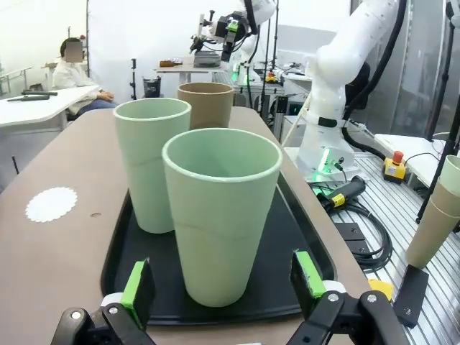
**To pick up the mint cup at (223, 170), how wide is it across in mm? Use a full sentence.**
Width-wise, the mint cup at (223, 170) comes in at 73 millimeters.

